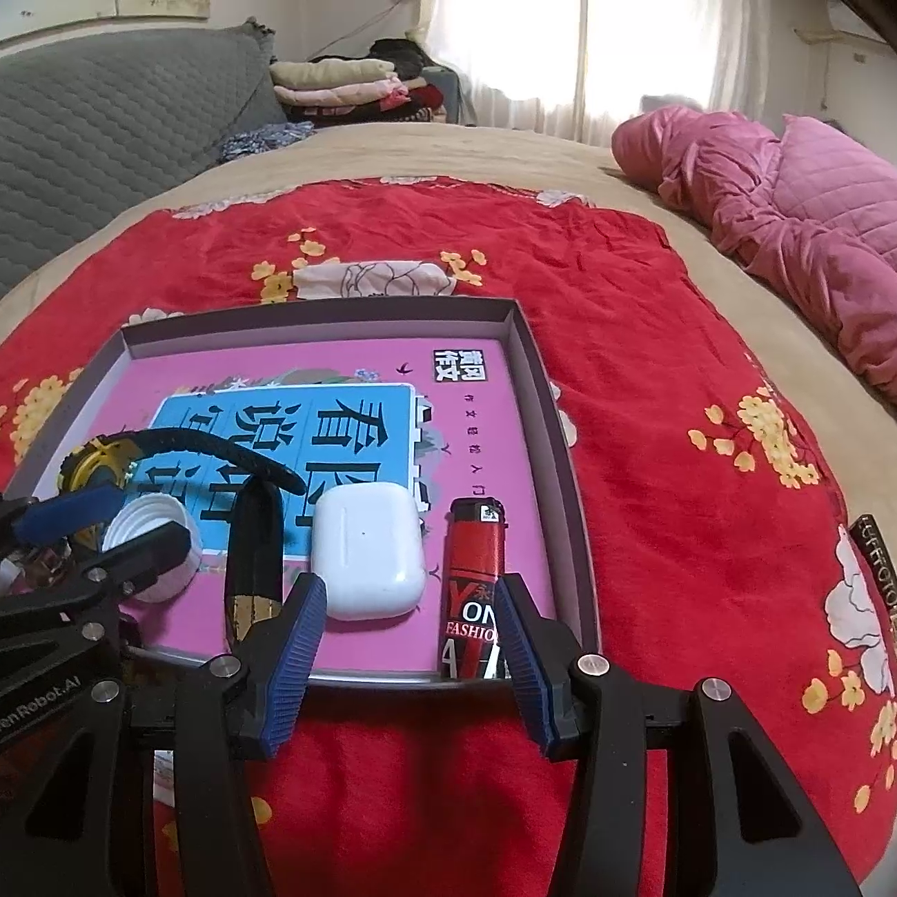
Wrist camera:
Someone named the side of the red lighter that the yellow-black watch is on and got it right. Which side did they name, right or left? left
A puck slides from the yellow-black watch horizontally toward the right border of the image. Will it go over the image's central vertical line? yes
